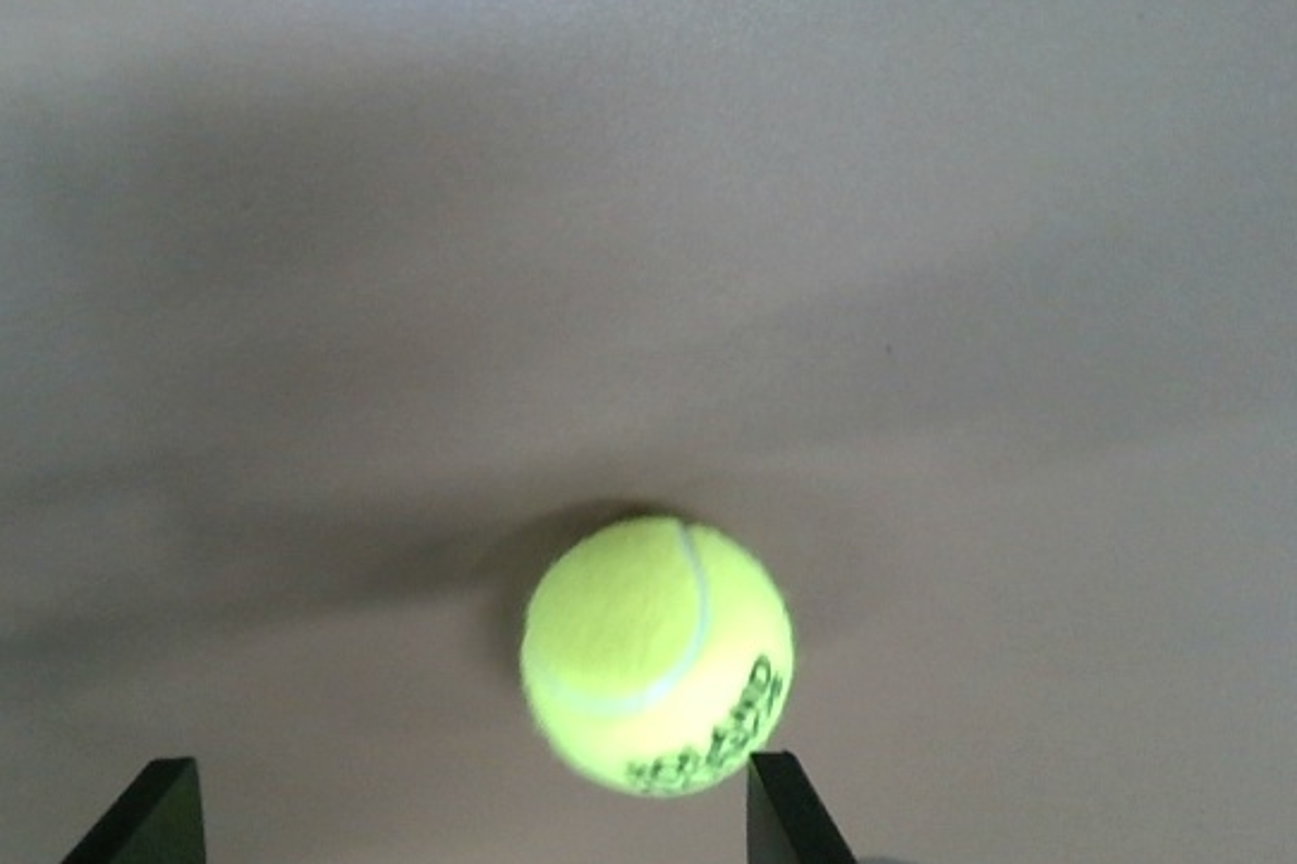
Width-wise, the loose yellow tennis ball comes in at 6.8 cm.
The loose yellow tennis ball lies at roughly 21.4 cm from the camera.
